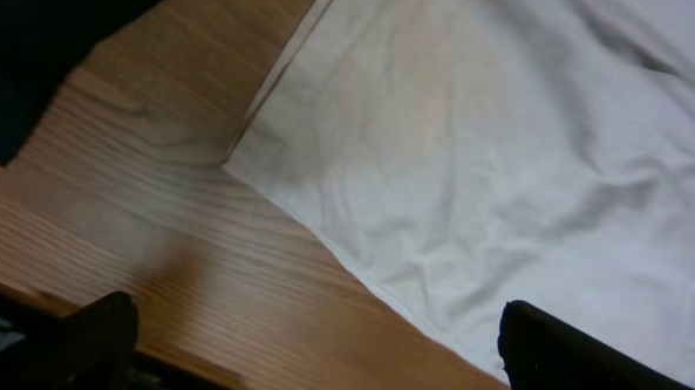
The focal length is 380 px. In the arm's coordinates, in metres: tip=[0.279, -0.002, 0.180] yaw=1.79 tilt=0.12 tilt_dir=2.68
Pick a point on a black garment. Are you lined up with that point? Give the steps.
Black garment: at (29, 15)
Going straight down, the gripper lands at: (300, 133)
Offset right in the picture ≈ -0.154 m
Offset up in the picture ≈ 0.074 m
Picture right, in the arm's axes = (cos(yaw), sin(yaw)) = (cos(1.79), sin(1.79)) = (-0.217, 0.976)
Picture up, in the arm's axes = (-sin(yaw), cos(yaw)) = (-0.976, -0.217)
Move = offset right × picture right + offset up × picture up = -0.154 × (-0.217, 0.976) + 0.074 × (-0.976, -0.217) = (-0.039, -0.166) m
Target = tip + move = (0.279, -0.002) + (-0.039, -0.166) = (0.240, -0.168) m
Distance to move = √((-0.039)² + (-0.166)²) = 0.171 m
Lined up (within 0.02 m)? 0.171 ≥ 0.02, so no
